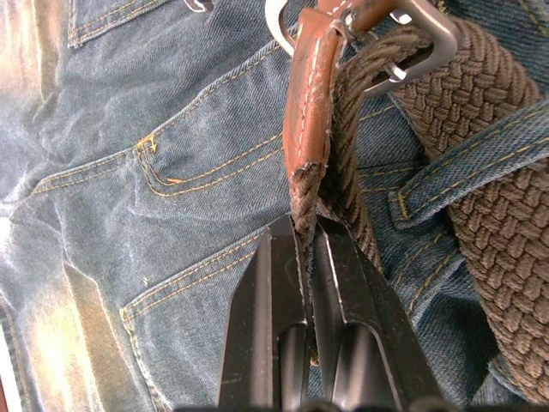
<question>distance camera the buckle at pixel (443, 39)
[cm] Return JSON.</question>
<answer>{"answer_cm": 7.3}</answer>
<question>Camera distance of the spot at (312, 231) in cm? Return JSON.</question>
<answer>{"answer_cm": 8.1}</answer>
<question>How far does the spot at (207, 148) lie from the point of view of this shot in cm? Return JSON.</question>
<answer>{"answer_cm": 15.7}</answer>
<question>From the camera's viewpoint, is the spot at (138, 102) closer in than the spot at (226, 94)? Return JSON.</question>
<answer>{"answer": false}</answer>
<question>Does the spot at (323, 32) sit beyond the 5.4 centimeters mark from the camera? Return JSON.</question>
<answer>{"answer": true}</answer>
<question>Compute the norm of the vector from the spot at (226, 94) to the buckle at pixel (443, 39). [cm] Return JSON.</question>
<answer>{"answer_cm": 9.6}</answer>
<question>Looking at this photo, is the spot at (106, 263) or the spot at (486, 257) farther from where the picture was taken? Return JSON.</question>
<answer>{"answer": "spot at (106, 263)"}</answer>
